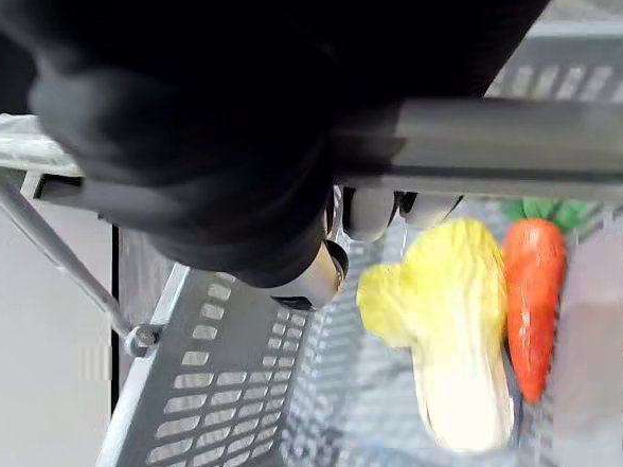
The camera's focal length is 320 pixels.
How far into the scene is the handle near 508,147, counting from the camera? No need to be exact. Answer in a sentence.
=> Its depth is about 57 mm.
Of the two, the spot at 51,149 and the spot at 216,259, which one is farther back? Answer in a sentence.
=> The spot at 51,149 is further away.
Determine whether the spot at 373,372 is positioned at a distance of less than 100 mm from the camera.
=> Nope
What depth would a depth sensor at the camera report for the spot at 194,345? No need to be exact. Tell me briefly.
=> About 225 mm.
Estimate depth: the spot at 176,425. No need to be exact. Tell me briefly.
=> Roughly 215 mm.
